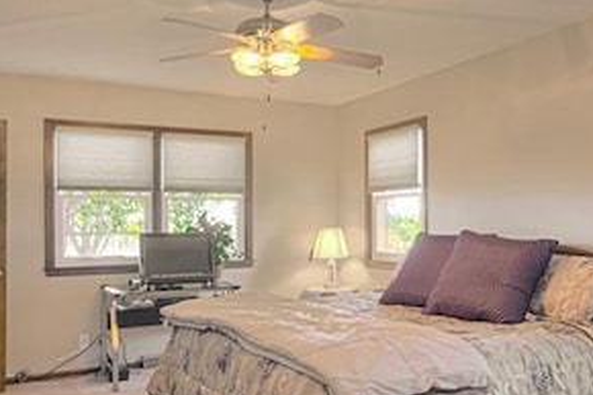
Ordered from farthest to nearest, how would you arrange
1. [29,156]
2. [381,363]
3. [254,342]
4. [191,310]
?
[29,156], [191,310], [254,342], [381,363]

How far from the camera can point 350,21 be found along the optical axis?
386 centimetres

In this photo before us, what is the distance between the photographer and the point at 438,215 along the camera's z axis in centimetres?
502

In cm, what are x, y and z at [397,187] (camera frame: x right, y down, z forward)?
(86, -8, 558)

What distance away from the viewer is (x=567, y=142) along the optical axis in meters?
3.92

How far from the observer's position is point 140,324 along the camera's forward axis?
5299mm

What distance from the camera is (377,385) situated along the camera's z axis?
2217mm

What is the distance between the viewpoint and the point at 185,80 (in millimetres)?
5502

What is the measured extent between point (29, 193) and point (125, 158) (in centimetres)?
79

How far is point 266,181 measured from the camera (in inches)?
246

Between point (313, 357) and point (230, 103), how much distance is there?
4028mm

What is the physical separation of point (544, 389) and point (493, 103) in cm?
239

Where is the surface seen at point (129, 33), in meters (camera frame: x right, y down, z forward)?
(-0.99, -0.98, 4.20)

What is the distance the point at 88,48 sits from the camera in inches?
179

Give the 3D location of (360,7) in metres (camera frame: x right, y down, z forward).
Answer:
(0.35, -1.01, 3.62)

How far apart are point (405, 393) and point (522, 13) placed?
7.88 ft

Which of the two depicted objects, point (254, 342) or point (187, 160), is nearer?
point (254, 342)

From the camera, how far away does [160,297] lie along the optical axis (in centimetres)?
522

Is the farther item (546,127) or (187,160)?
(187,160)

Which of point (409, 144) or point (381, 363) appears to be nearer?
point (381, 363)

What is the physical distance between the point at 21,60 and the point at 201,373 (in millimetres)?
2805

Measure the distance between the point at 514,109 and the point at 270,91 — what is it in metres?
2.26

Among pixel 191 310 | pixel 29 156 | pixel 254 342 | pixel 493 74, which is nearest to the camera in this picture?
pixel 254 342
